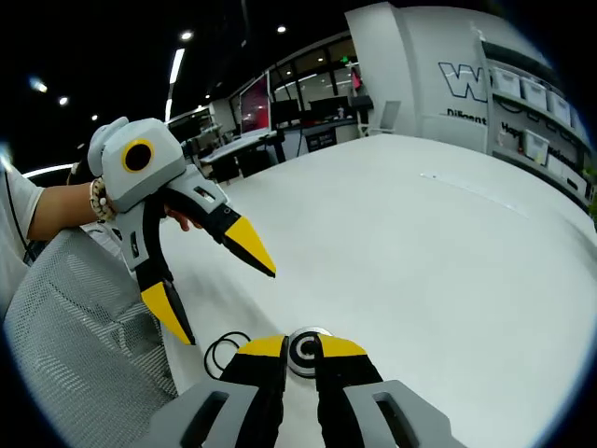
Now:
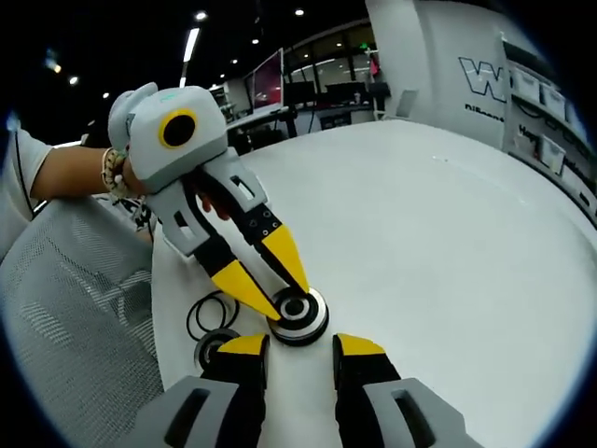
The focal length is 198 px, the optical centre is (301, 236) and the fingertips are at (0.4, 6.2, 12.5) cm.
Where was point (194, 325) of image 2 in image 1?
[211, 365]
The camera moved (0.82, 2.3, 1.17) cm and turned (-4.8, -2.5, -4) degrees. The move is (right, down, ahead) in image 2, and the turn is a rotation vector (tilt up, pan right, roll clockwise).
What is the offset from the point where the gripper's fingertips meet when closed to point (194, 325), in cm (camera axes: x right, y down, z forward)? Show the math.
Same point in image 1: (211, 365)
Lens distortion: too large to triangulate
Estimated depth: about 14.3 cm
Right of the camera: about -9.4 cm
Down from the camera: about 7.8 cm
Offset = (right, down, depth) - fingertips = (-9.4, 7.8, 14.3) - (0.4, 6.2, 12.5) = (-9.8, 1.6, 1.8) cm
Between the fingers? no
